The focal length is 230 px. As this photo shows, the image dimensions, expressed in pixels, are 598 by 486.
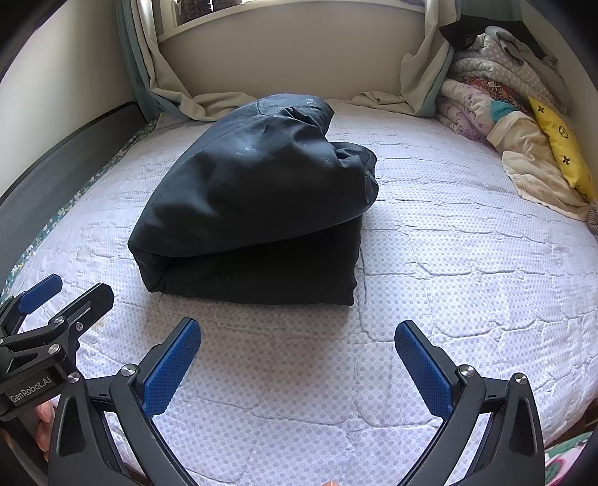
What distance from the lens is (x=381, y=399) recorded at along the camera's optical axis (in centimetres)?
14.6

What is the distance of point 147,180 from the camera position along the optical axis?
1.601ft

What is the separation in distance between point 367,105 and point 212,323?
0.90 metres

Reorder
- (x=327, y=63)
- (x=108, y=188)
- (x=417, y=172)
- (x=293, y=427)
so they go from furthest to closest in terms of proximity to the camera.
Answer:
(x=327, y=63) → (x=108, y=188) → (x=417, y=172) → (x=293, y=427)

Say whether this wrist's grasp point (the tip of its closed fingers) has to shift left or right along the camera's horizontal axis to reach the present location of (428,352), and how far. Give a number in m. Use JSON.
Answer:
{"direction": "right", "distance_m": 0.053}

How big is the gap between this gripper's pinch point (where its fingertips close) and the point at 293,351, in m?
0.07

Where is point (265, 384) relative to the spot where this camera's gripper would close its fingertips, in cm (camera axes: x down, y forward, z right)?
(6.8, 3.6, -2.6)

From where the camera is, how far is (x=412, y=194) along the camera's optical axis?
1.000ft

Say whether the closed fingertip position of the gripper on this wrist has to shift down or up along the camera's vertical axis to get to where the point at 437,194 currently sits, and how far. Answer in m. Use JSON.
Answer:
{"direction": "up", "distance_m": 0.130}

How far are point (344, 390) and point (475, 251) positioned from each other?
0.22 m

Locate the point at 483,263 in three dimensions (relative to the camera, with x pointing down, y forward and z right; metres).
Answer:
(0.010, 0.202, 0.220)

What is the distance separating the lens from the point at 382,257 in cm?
23.6

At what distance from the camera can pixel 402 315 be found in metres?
0.19

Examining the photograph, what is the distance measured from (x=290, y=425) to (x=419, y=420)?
0.10 m

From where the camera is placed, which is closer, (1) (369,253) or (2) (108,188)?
(1) (369,253)

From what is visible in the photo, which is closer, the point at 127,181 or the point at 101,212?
the point at 101,212

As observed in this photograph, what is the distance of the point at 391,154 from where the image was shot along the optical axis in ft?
1.31

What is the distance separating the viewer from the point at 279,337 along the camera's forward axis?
193 millimetres

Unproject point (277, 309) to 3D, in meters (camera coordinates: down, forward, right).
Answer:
(0.051, 0.212, -0.018)

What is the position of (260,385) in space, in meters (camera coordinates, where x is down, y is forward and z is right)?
(0.107, 0.165, -0.029)

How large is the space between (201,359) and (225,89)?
1.14 m

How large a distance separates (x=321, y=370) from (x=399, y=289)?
108 mm

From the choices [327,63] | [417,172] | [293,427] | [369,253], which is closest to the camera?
[293,427]

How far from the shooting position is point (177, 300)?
22.7 centimetres

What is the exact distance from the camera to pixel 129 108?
79.2 centimetres

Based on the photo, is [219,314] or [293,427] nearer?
[293,427]
